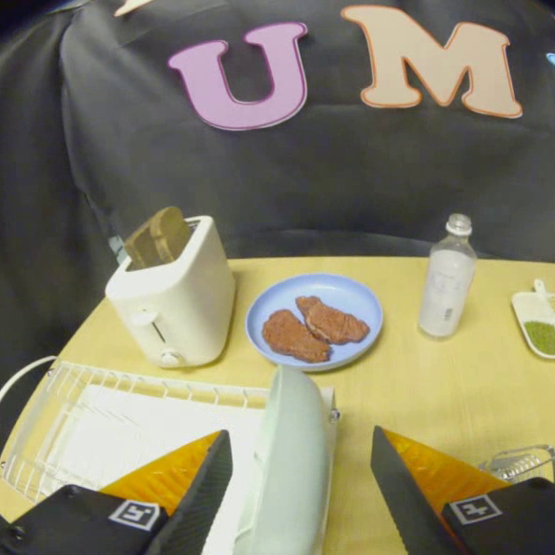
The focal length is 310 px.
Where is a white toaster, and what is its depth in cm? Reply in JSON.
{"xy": [173, 294], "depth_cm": 33.5}
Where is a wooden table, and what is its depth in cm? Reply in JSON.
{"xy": [495, 399], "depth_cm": 32.0}
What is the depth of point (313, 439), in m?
0.117
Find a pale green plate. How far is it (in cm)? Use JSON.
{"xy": [285, 487], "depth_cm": 9.5}
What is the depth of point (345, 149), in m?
0.543
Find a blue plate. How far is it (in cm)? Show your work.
Pixel: (274, 304)
Edges: (246, 322), (382, 322)
Size in the image = 382 - 246 = 136 px
Physical size: about 20.4 cm
Distance from the camera = focal length * physical size / size in the image = 310 * 20.4 / 136 = 46.5 cm
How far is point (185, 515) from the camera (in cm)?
7.1
